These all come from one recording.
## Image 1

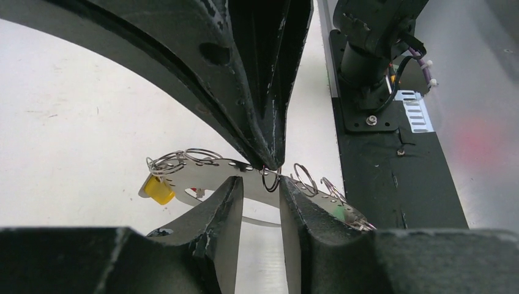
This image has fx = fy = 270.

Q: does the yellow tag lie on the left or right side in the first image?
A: left
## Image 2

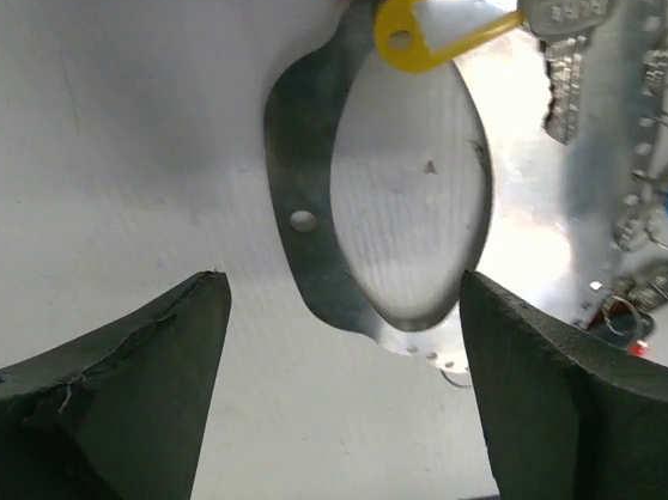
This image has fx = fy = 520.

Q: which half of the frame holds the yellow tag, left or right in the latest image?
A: right
